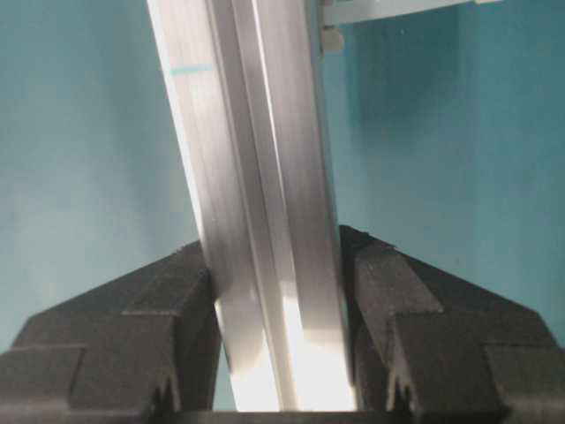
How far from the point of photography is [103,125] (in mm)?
280

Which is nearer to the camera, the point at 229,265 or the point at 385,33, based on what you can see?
the point at 229,265

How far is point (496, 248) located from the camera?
0.958ft

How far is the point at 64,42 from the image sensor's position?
0.265m

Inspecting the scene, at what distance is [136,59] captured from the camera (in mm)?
263

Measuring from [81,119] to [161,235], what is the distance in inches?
2.75

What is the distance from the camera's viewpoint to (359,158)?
0.277m

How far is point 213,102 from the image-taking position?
110 mm

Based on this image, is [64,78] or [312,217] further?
[64,78]

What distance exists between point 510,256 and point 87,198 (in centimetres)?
21.9

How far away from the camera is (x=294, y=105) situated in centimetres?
11.1

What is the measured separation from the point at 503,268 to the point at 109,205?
0.207 metres

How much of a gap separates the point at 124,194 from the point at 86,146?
1.18 inches

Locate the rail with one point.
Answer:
(252,177)

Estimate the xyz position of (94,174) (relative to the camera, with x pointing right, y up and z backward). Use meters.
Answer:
(-0.093, 0.023, -0.291)

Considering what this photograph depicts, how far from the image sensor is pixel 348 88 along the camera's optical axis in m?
0.262

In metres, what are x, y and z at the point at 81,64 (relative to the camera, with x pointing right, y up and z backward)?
(-0.092, 0.073, -0.268)

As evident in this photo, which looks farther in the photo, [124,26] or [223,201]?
[124,26]
